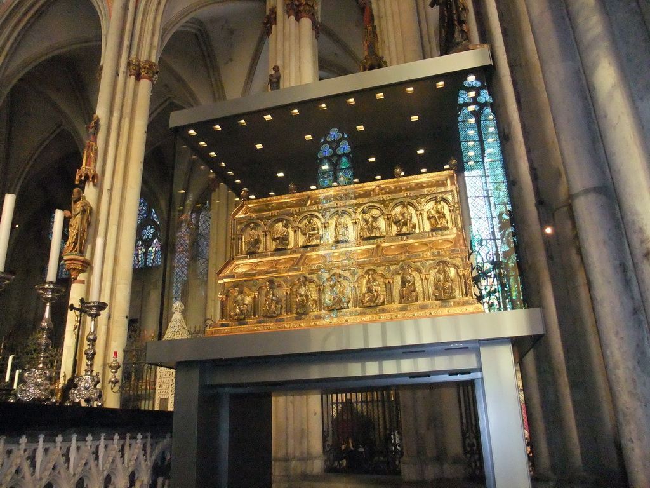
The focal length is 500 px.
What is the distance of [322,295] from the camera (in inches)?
115

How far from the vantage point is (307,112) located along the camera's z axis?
132 inches

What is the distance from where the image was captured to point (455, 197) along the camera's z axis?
314cm

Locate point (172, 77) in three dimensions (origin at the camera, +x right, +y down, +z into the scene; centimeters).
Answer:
(-479, -525, 1566)

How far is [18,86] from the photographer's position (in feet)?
54.1

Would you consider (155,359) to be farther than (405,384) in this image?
No

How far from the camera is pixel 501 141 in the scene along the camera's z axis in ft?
10.4

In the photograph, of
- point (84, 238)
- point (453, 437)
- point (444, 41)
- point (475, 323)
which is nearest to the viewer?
point (475, 323)

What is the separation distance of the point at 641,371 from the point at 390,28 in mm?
7827

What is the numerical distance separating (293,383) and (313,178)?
1.37 metres

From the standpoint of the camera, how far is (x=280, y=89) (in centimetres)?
337

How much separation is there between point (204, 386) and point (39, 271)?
915 inches

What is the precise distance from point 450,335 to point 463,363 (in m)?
0.20

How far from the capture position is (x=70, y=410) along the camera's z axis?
8.70 feet

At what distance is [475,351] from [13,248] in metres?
23.8

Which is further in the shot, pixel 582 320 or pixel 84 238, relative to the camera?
pixel 84 238

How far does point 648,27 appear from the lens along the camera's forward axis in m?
2.54

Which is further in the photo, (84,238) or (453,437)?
(84,238)

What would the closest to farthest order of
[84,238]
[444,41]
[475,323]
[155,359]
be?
1. [475,323]
2. [155,359]
3. [444,41]
4. [84,238]

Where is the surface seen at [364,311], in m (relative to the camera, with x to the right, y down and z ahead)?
(0.22, 0.39, 2.83)

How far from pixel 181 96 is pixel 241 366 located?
15206 mm

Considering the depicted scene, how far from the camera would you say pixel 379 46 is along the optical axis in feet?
28.6

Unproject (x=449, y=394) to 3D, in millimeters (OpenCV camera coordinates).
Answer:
(1565, 1884, 6234)
